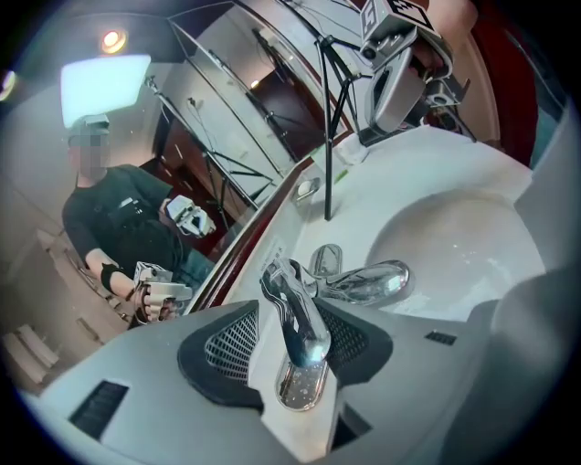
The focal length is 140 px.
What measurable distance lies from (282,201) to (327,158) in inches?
6.03

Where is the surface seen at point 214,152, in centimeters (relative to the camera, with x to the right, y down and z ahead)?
(-35.3, -37.4, 53.5)

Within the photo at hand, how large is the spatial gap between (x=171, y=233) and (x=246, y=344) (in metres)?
0.748

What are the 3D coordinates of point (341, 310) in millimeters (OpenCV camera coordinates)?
(34, 53, 84)

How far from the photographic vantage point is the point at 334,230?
0.312 meters

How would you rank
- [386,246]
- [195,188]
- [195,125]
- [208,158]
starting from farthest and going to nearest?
[195,188] > [195,125] > [208,158] > [386,246]

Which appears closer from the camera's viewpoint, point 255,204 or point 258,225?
point 258,225

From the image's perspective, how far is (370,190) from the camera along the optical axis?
1.110 ft

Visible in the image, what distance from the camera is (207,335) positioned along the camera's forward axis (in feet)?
0.185

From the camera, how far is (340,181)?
0.485 meters

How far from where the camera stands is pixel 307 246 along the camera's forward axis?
32.7 centimetres

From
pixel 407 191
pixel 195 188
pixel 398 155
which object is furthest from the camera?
pixel 195 188

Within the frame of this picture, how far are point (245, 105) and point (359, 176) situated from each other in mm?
767

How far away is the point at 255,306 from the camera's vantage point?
9.9cm

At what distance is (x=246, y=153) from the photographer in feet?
2.559

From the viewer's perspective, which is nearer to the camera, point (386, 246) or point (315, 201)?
point (386, 246)

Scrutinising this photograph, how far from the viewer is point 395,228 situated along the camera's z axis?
8.68 inches

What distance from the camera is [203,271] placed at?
662 millimetres

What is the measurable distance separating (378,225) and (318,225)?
0.155 metres

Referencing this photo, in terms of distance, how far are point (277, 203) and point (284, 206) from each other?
0.025 meters

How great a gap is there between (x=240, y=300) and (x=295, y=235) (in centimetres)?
20.9

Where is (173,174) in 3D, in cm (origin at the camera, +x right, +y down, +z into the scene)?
(-142.6, -71.0, 128.9)
